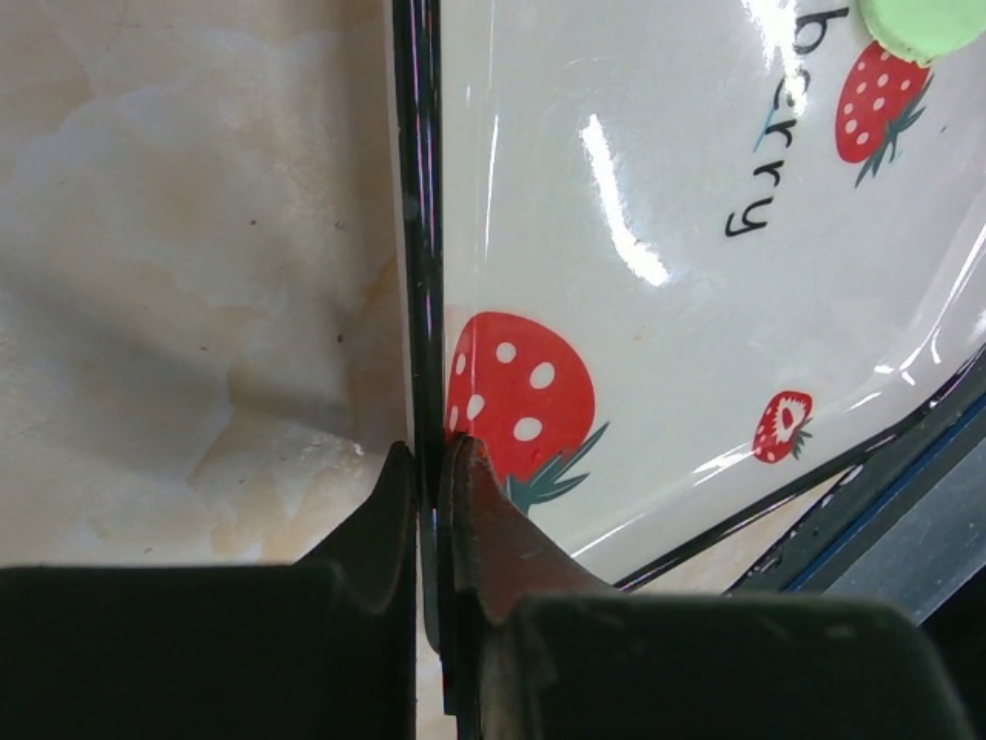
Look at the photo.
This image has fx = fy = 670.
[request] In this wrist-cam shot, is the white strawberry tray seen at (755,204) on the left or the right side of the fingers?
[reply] right
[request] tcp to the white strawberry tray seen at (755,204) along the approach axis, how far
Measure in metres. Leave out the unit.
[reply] 0.057
